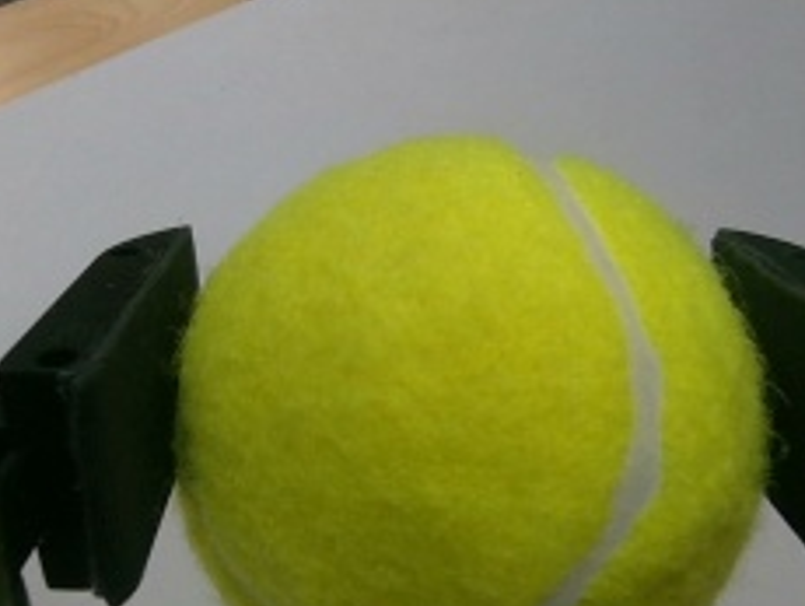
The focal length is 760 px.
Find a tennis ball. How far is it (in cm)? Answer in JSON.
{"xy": [470, 436], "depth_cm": 7.2}
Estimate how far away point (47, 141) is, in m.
0.317
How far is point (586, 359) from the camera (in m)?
0.074
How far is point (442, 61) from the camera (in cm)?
38.1
